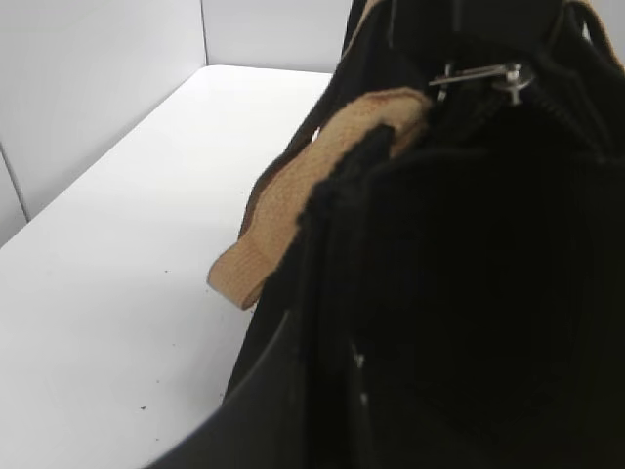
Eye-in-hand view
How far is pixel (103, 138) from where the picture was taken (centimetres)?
46.6 centimetres.

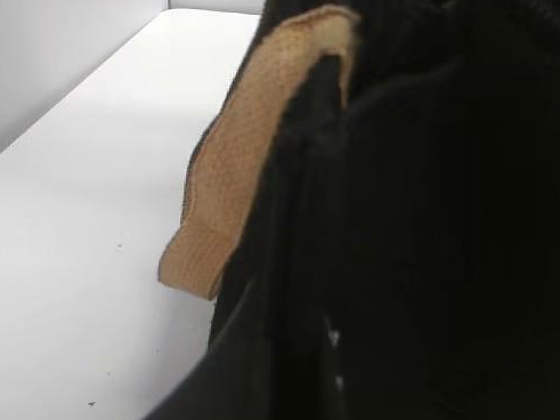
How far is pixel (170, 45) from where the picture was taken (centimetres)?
59.3 centimetres.

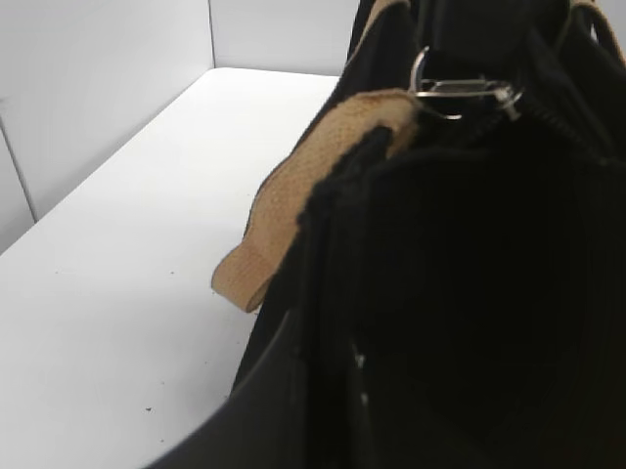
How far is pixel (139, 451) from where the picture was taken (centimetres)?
22.9 centimetres.

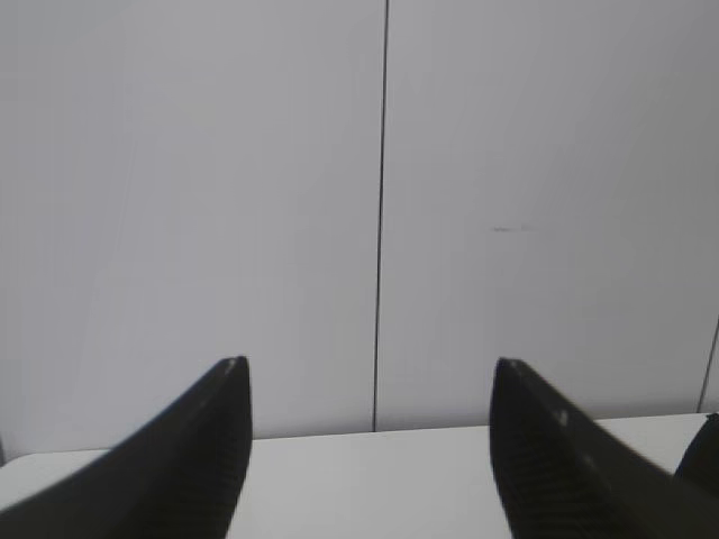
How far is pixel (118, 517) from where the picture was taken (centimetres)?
6.6 centimetres.

